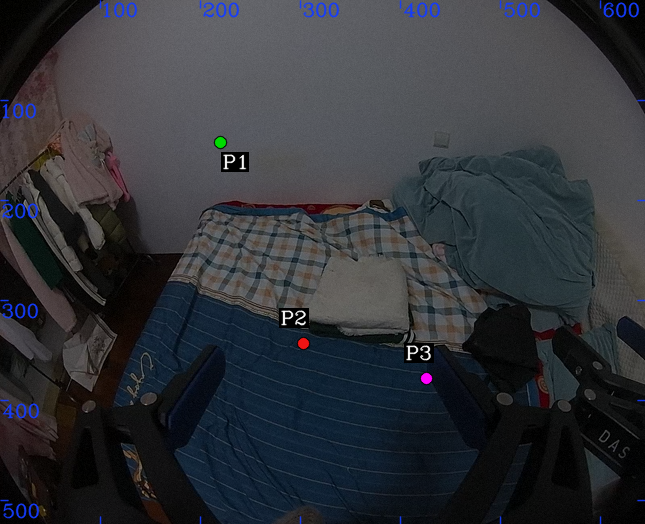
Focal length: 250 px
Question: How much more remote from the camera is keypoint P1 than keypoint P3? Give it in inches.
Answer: 17.3

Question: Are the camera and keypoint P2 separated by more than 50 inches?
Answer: No

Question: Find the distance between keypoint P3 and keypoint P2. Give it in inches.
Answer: 15.2

